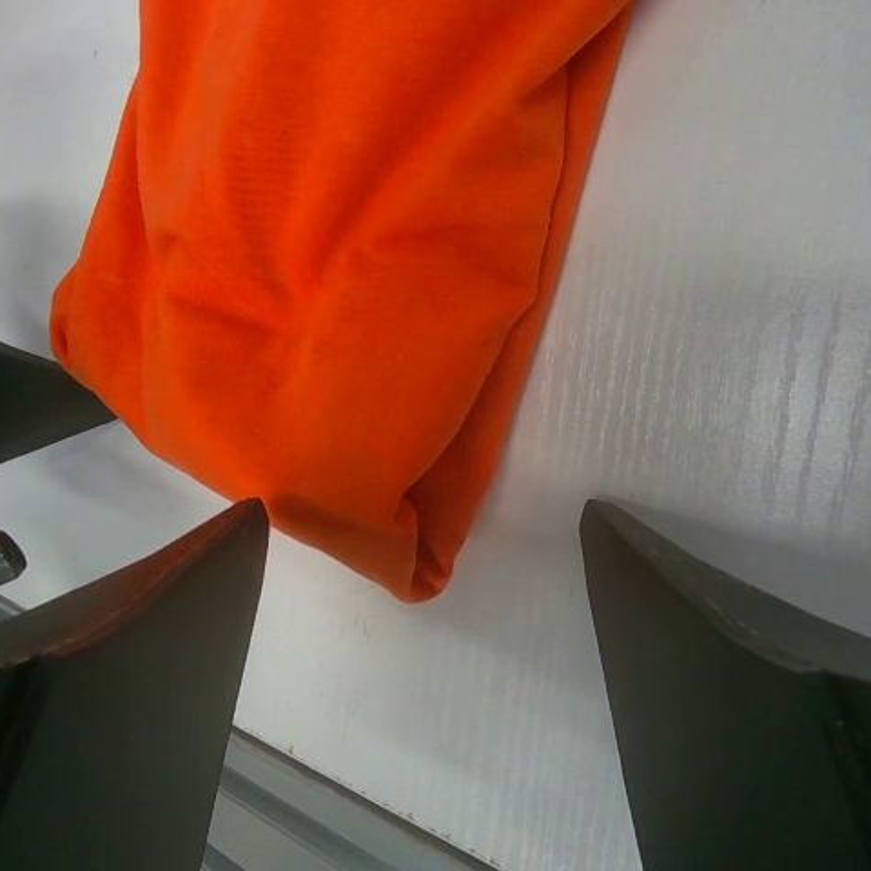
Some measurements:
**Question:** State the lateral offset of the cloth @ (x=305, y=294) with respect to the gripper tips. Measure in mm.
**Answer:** Left by 28 millimeters

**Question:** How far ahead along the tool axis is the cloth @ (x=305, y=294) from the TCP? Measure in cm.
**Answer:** Approximately 5.0 centimeters

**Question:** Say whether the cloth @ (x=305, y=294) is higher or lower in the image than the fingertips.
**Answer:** Higher

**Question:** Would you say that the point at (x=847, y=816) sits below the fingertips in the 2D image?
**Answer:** Yes

